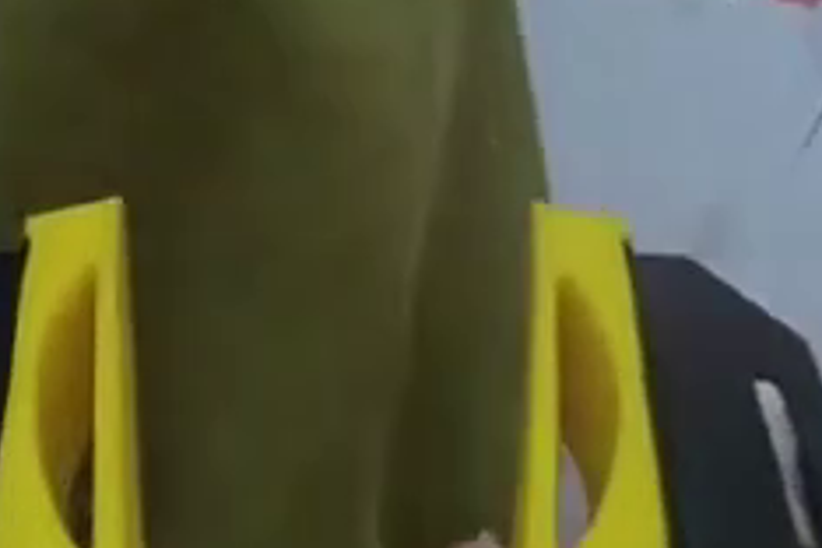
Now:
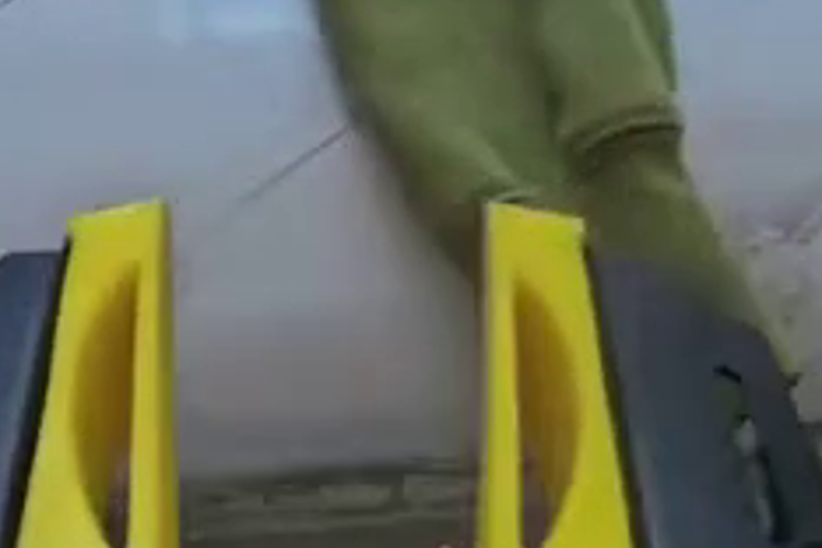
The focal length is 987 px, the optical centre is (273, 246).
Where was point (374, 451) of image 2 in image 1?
out of view
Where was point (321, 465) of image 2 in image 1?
out of view
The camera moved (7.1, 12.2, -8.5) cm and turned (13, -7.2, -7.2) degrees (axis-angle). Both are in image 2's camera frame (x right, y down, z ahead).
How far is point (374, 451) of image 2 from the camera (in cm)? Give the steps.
In image 1: out of view, so can't triangulate
Depth ≈ 26.4 cm
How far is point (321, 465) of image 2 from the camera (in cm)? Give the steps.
In image 1: out of view, so can't triangulate
Depth ≈ 26.6 cm
